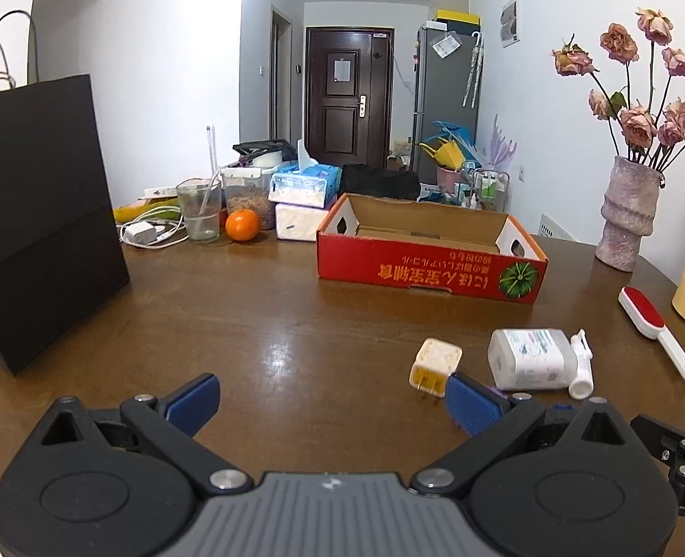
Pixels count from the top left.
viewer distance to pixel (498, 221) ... 0.64 m
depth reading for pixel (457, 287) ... 0.48 m
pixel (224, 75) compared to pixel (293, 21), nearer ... pixel (224, 75)
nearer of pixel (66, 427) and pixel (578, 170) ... pixel (66, 427)
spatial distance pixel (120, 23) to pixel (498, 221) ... 3.60 m
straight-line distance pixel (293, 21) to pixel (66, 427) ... 4.80 m
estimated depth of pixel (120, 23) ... 2.14 m
